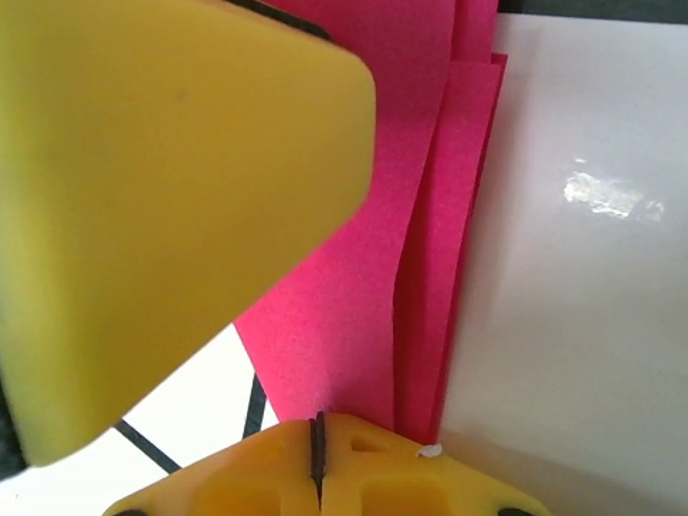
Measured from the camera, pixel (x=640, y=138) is 7 cm away.
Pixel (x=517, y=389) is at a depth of 8 cm.
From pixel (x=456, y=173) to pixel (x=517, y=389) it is 3 cm.
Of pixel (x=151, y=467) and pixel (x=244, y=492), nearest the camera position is pixel (x=244, y=492).
